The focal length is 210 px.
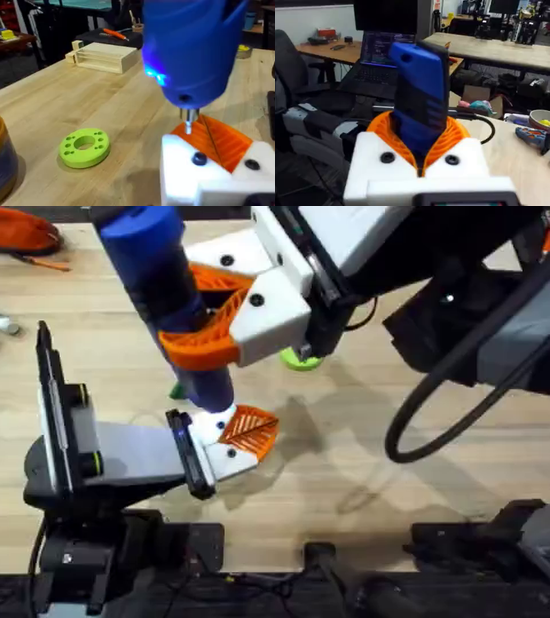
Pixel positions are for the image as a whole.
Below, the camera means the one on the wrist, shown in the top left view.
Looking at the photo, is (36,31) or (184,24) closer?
(184,24)

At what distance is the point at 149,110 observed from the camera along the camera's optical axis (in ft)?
1.628

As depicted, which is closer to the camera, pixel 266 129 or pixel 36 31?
pixel 266 129

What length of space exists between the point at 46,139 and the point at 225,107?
40.2 cm

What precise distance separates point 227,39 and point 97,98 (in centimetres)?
49.6

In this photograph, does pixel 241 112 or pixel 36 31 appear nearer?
pixel 241 112

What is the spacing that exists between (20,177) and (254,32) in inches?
79.50

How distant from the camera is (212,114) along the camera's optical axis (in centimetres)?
47.3

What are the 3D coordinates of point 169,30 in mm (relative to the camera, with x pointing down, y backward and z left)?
(-27, -78, -12)

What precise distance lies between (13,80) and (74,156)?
2.792 meters

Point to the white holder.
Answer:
(183, 169)

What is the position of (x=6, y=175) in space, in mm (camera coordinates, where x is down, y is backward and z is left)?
(102, -308, 184)

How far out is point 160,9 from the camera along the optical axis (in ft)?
0.251

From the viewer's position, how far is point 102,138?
39.3 cm

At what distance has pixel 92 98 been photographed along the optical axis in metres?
0.555

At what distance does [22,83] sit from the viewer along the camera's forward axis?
65.1 cm

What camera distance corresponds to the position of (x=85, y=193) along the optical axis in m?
0.320

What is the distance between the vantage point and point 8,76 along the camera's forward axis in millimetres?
2850
